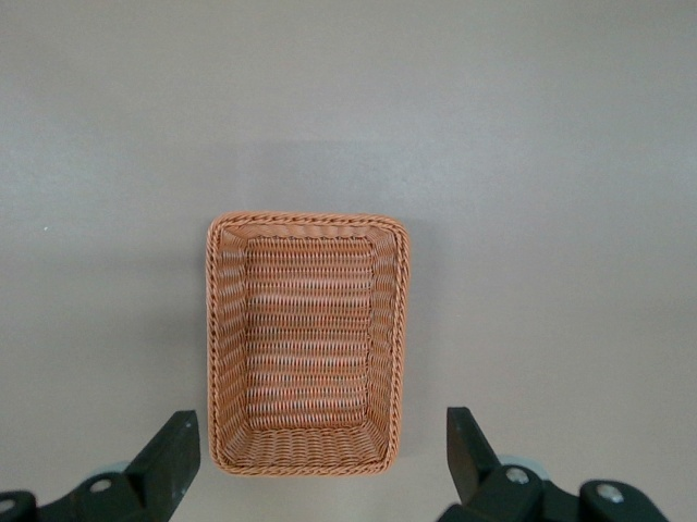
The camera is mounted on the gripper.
Question: What's the depth to pixel <273, 131>, in centimeters?
Answer: 54.4 cm

Question: Can you tell how far pixel <171, 196> is from the camera, in centimeters?
Answer: 54.9 cm

Question: Estimate the distance between the camera and pixel <269, 75>. Give it in centimeters.
Answer: 53.5 cm

Question: Which of pixel <168, 426> and pixel <478, 189> is the camera farther from?
Answer: pixel <478, 189>

Question: Between pixel <478, 189> and pixel <168, 426>, how far is it, in centimeters?
Answer: 51.1 cm

Question: the depth at pixel <673, 96>, in centimeters?
Answer: 56.2 cm

Question: What distance separates pixel <300, 145> from the camera, in centimeters?
Answer: 54.8 cm

